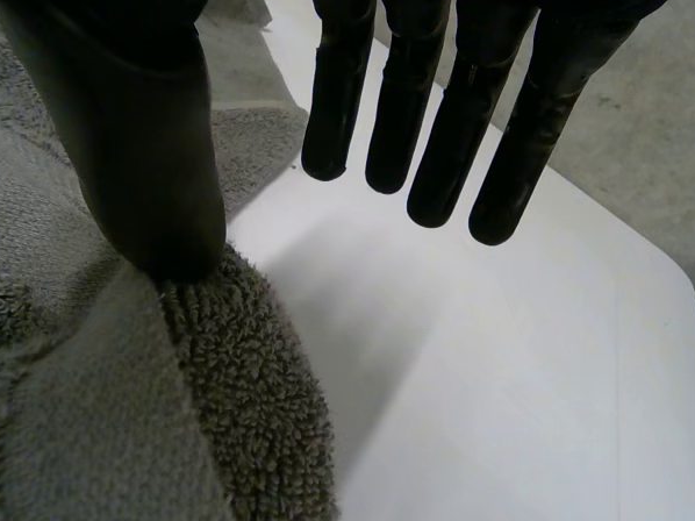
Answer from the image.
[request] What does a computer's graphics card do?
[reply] It renders images for the display.
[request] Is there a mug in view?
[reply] No, there's no mug.
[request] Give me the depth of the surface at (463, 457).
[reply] Approximately 221 millimeters
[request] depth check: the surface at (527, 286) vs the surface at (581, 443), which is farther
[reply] The surface at (527, 286)
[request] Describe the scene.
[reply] A black robotic hand reaches in from the top, its fingers over a smooth, pale surface with rounded corners. On the left, its thumb is by a crumpled grey fabric with a fluffy, towel-like texture. A plain grey floor shows beyond the edge.
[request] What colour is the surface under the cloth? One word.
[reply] White
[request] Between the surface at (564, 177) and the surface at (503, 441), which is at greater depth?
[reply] The surface at (564, 177)
